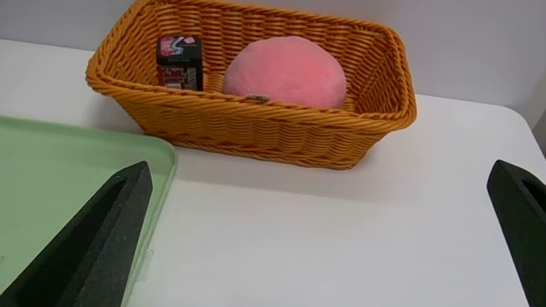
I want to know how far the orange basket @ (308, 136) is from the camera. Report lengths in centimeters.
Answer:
40.3 centimeters
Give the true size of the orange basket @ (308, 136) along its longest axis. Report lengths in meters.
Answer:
0.290 meters
